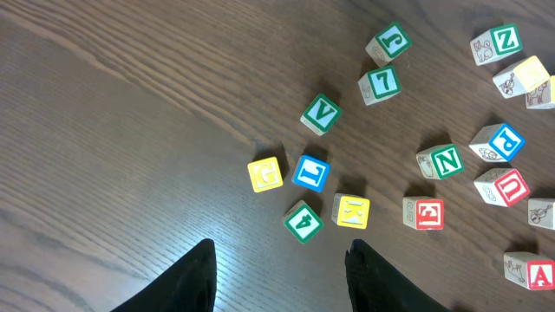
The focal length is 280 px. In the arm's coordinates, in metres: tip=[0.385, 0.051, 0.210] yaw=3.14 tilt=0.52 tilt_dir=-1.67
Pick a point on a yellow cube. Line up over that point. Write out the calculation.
Yellow cube: pixel (264, 173)
Going straight down, the gripper lands at: (268, 198)
Error right in the image ~ -0.004 m
Error up in the image ~ 0.028 m
Image right, in the arm's axes = (cos(yaw), sin(yaw)) = (cos(3.14), sin(3.14)) = (-1.000, 0.002)
Image up, in the arm's axes = (-sin(yaw), cos(yaw)) = (-0.002, -1.000)
Move = error right * image right + error up * image up = -0.004 * (-1.000, 0.002) + 0.028 * (-0.002, -1.000) = (0.004, -0.028) m
Goal = tip + move = (0.385, 0.051) + (0.004, -0.028) = (0.389, 0.023) m
Length of the move = sqrt(0.004**2 + (-0.028)**2) = 0.028 m
Lined up already (within 0.02 m)? 0.028 >= 0.02, so no
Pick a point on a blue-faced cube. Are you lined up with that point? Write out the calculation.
Blue-faced cube: pixel (498, 142)
Going straight down, the gripper lands at: (268, 198)
Error right in the image ~ 0.238 m
Error up in the image ~ 0.061 m
Image right, in the arm's axes = (cos(yaw), sin(yaw)) = (cos(3.14), sin(3.14)) = (-1.000, 0.002)
Image up, in the arm's axes = (-sin(yaw), cos(yaw)) = (-0.002, -1.000)
Move = error right * image right + error up * image up = 0.238 * (-1.000, 0.002) + 0.061 * (-0.002, -1.000) = (-0.238, -0.061) m
Goal = tip + move = (0.385, 0.051) + (-0.238, -0.061) = (0.147, -0.010) m
Length of the move = sqrt((-0.238)**2 + (-0.061)**2) = 0.246 m
Lined up (within 0.02 m)? 0.246 >= 0.02, so no
